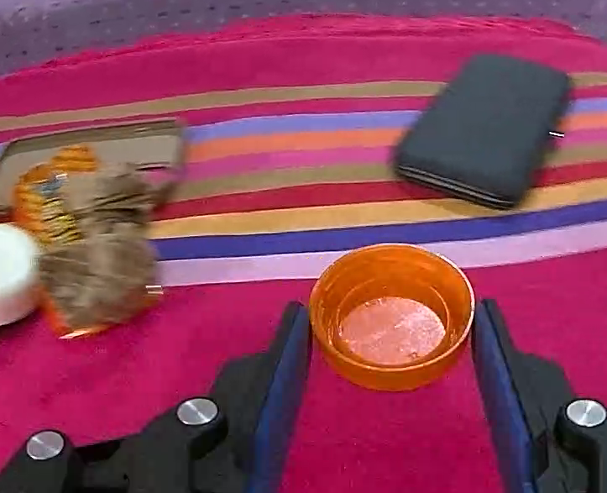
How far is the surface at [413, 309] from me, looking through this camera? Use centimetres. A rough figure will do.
From where the picture was taken, the surface at [413, 309] is about 13cm away.
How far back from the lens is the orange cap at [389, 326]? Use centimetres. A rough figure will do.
Relative to the camera, the orange cap at [389, 326] sits at a depth of 13cm.
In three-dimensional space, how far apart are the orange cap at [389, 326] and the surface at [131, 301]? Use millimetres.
The Euclidean distance from the orange cap at [389, 326] to the surface at [131, 301] measures 132mm.
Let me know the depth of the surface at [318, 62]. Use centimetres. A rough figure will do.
The distance from the camera to the surface at [318, 62] is 37cm.
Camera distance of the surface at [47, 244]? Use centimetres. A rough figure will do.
From the lens, the surface at [47, 244] is about 27cm away.
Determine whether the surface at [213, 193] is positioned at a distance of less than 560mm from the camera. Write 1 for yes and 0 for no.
1
